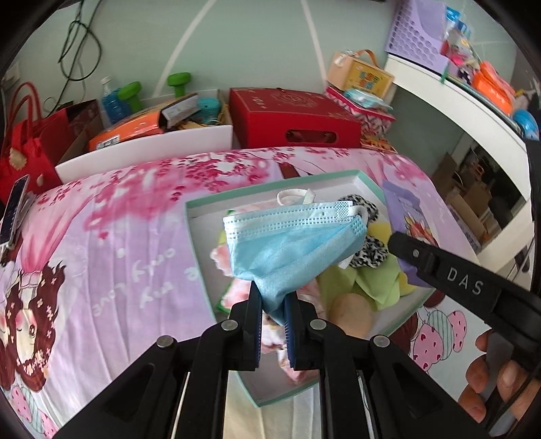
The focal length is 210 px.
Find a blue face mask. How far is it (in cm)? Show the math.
Location: (280, 247)
Opposite edges: (232, 273), (354, 252)
Size in the image = √((354 − 232)² + (273 − 252)²) = 124 px
True size ≈ 7.4 cm
Depth = focal length × true size / size in the image = 210 × 7.4 / 124 = 12.5 cm
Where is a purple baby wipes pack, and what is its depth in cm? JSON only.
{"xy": [406, 217], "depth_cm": 15.0}
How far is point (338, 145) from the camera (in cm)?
51.7
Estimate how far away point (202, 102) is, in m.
0.48
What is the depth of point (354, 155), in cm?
41.7
